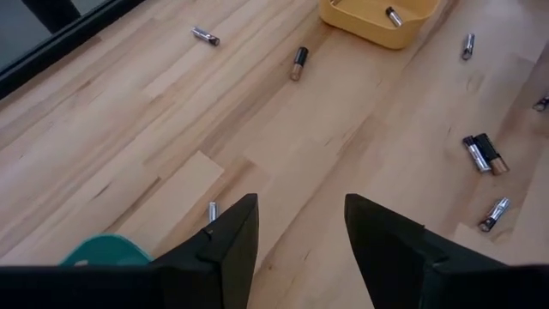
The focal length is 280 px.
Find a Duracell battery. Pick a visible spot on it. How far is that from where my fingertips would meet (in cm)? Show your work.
Where the fingertips would meet: at (302, 205), depth ≈ 11.0 cm
Duracell battery: at (483, 142), depth ≈ 31.0 cm
Ahead = object depth - fingertip depth = 31.0 - 11.0 = 20.0 cm
Right of the fingertips ≈ 22.3 cm
Down from the fingertips ≈ -3.6 cm
Total distance = √(ahead² + right² + down²) = √(20.0² + 22.3² + (-3.6)²) = 30.2 cm
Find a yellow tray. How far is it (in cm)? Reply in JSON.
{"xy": [380, 33], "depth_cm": 36.2}
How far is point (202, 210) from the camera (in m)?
0.29
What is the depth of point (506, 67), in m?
0.37
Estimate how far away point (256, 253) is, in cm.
9.7
